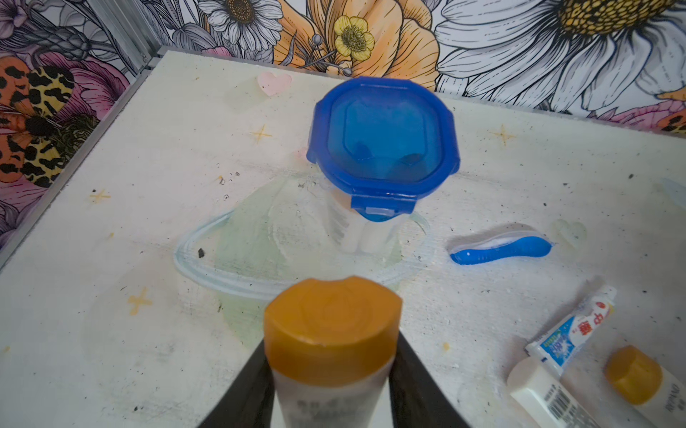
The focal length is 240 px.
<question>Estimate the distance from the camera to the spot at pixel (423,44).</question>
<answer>13in</answer>
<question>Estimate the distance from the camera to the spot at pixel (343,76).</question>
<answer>16in</answer>
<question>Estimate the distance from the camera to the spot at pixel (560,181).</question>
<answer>12in</answer>
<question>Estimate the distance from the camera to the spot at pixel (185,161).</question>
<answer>12in</answer>
